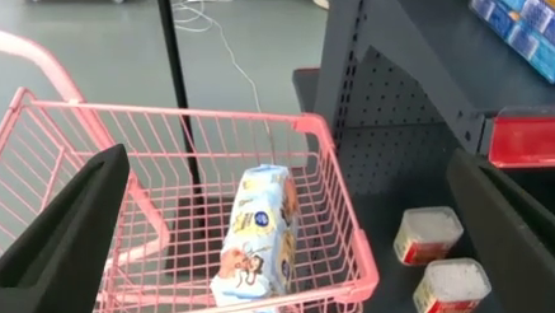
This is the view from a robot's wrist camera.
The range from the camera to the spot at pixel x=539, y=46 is 38.7 centimetres.
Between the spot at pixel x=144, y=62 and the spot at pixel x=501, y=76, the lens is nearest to the spot at pixel x=501, y=76.
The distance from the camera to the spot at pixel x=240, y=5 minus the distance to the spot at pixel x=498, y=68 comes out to 191.1 centimetres.
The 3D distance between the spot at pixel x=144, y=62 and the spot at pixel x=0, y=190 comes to 90.4 centimetres.
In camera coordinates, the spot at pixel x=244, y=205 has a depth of 55.0 centimetres.
